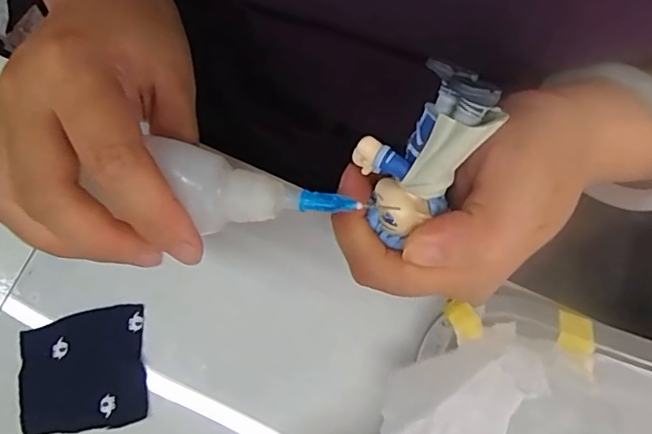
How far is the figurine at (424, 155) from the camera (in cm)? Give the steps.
Opposite edges: (495, 86), (372, 229)
Real size ≈ 5.9 cm
Apparent size = sqrt((495 - 372)^2 + (229 - 86)^2) = 189 px
Focal length ≈ 540 px
Depth = focal length * real size / apparent size = 540 * 5.9 / 189 = 16.9 cm
